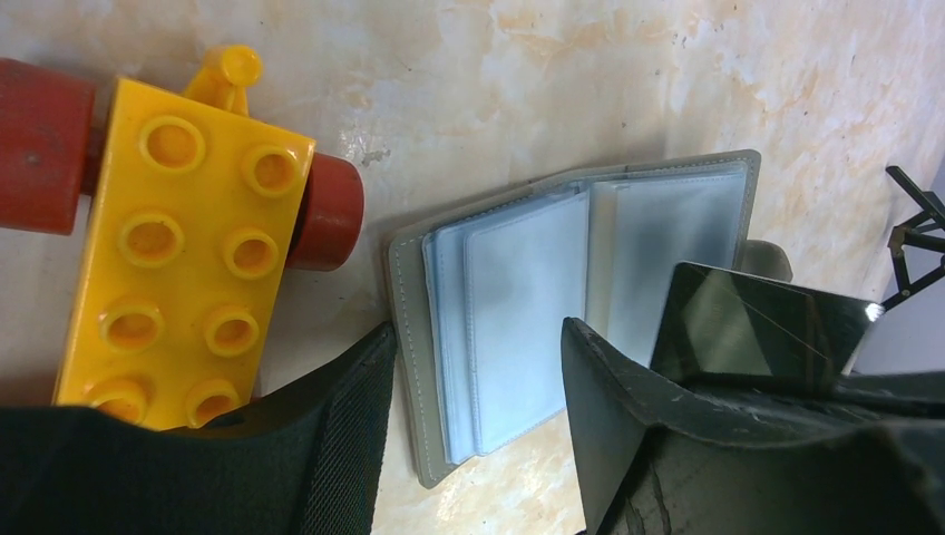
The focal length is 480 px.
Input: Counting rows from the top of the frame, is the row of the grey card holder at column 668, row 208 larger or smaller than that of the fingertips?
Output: Smaller.
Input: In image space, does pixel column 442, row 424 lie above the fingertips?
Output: No.
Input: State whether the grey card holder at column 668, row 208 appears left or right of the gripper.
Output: Right.
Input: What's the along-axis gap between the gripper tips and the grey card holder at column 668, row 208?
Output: 50 millimeters.
